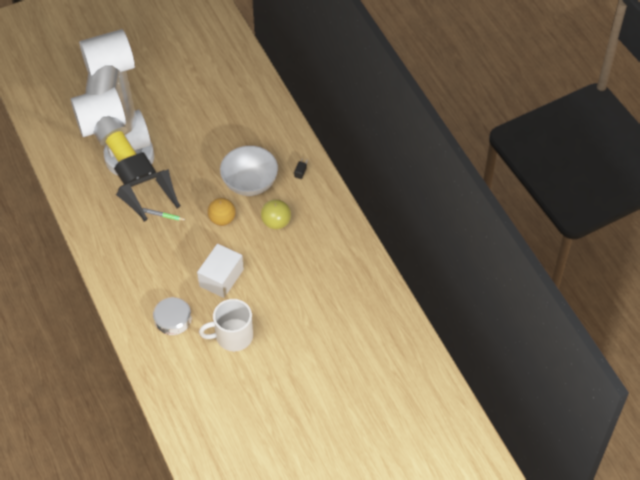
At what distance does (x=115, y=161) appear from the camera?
326.9 cm

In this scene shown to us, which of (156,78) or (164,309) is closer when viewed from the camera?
(164,309)

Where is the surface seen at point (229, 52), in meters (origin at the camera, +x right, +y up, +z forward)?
(-0.239, 0.494, 3.513)

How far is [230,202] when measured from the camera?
3176 mm

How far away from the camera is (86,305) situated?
4121mm

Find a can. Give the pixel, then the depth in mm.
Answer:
(172, 316), 3021 mm

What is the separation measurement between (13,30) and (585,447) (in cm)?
184.8

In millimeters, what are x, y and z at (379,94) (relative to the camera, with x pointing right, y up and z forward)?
(146, 358, 3277)

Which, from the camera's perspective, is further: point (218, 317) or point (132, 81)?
point (132, 81)

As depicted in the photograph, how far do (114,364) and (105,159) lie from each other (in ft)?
3.05

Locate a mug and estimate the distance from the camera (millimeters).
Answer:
(231, 325), 3044 millimeters

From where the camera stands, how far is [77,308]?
13.502 ft

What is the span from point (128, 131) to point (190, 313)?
482 mm

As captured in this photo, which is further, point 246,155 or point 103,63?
point 246,155

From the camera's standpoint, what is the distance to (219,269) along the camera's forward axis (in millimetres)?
3058

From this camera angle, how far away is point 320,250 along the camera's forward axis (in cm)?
316.2

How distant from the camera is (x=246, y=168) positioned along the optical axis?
3291mm

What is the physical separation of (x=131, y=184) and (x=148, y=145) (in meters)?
0.29

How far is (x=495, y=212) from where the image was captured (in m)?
2.86
